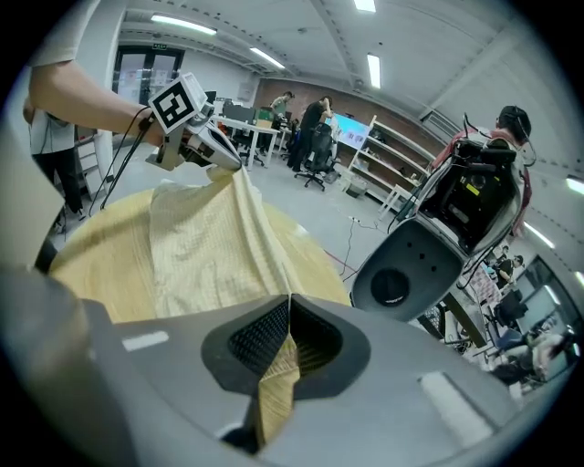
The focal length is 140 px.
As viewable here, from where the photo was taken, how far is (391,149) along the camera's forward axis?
2.900 meters

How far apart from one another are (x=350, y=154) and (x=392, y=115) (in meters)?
1.860

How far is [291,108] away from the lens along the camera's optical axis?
4094mm

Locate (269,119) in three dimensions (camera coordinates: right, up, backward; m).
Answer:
(-0.403, 1.943, -2.053)

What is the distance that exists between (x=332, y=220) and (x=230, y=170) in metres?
1.916

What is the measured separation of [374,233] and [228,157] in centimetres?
247.3

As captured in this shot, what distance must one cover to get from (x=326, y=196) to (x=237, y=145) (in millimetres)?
2380

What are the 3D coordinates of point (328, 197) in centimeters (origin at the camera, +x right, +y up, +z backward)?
(73.4, 61.3, -266.5)

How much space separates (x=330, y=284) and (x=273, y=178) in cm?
253.4

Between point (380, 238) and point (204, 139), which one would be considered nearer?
point (204, 139)

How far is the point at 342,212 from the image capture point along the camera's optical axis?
7.741 ft

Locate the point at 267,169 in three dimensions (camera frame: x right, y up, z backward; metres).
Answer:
(-0.526, 1.267, -2.797)

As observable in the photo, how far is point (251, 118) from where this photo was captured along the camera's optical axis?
1.907 m

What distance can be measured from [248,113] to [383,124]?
3.878 m

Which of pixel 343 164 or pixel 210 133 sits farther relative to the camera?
pixel 343 164

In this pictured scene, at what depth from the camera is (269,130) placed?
212.4 cm

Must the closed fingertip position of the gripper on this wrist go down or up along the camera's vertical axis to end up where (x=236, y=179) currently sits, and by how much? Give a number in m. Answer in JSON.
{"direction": "up", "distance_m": 0.150}

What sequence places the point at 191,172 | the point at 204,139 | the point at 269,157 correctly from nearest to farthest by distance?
the point at 204,139
the point at 191,172
the point at 269,157

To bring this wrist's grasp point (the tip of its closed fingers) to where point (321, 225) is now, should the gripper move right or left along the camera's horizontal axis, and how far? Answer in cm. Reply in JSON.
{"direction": "right", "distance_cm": 40.1}

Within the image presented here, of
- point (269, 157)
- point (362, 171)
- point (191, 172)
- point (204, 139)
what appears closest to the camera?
point (204, 139)

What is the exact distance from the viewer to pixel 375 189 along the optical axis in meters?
3.859

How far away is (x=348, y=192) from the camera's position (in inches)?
130.89

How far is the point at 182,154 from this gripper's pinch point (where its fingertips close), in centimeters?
29.6

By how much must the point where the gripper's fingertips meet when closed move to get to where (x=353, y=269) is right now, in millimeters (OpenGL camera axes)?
(670, -397, -1274)

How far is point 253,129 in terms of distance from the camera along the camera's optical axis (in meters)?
1.936

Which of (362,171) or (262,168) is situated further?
(362,171)

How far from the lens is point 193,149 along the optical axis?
0.192m
